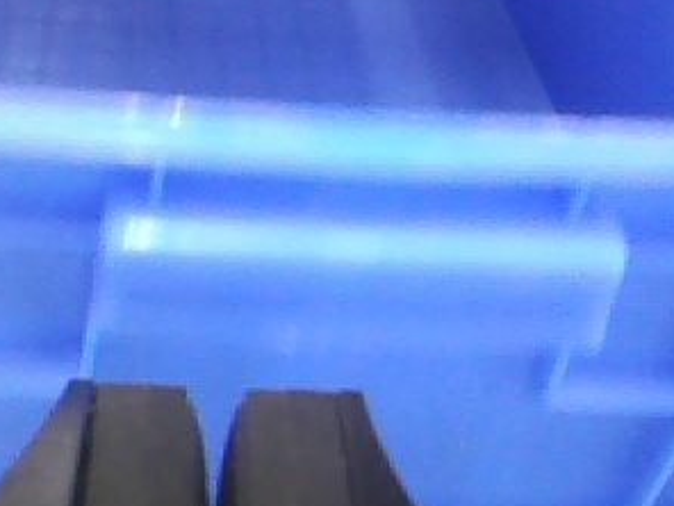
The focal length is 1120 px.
distance from camera to the point at (160, 64) (cm)? No need to be exact. Answer in JSON. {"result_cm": 50}
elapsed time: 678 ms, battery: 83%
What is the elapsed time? 678 ms
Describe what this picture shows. A blurry close-up of a shiny blue surface with bright horizontal edges and a raised or recessed panel, with dark gripper fingers in front of it.
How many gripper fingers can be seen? There are two gripper fingers.
How much more distant from the viewpoint is the spot at (524, 495) than the spot at (53, 333) (cm)? No need to be exact. Answer in JSON. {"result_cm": 6}
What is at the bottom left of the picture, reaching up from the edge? Dark gripper fingers
